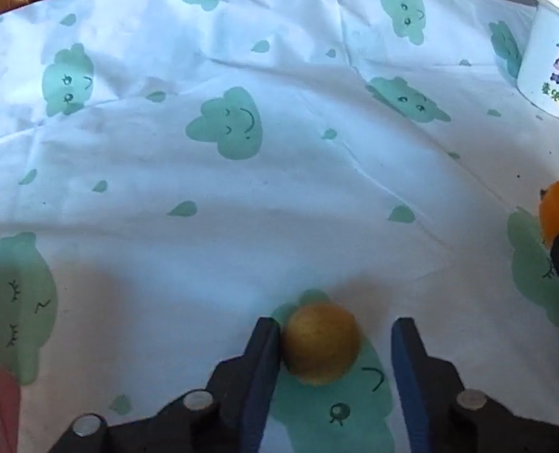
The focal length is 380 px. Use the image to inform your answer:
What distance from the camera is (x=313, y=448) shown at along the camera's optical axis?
0.344 ft

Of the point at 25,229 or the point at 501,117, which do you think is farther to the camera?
the point at 501,117

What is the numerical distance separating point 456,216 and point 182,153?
145mm

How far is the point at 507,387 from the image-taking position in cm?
11.4

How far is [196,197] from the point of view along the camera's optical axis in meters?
0.175

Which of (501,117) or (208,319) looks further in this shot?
(501,117)

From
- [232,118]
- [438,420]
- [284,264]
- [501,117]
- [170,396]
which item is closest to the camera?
[438,420]

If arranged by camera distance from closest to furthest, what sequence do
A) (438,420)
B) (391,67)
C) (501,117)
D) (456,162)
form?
(438,420)
(456,162)
(501,117)
(391,67)

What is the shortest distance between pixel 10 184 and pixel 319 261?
184 millimetres

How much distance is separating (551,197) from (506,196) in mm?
81

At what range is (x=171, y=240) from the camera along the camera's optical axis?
0.517ft

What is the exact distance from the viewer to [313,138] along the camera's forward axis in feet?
0.674

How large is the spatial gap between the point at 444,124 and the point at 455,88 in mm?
67

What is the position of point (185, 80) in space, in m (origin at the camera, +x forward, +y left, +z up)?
(0.251, 0.069, 0.103)

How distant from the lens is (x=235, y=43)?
0.858ft

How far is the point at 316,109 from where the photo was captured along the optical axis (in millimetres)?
218

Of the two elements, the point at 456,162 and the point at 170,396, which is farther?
the point at 456,162

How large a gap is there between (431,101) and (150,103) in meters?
0.194

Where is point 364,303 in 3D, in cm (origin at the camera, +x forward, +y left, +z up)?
(14.0, -3.2, -2.9)

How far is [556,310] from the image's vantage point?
0.130 meters

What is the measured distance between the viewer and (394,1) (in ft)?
0.922

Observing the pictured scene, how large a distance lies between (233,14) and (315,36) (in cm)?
6.7

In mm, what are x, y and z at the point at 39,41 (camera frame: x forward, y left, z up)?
(226, 193, 142)
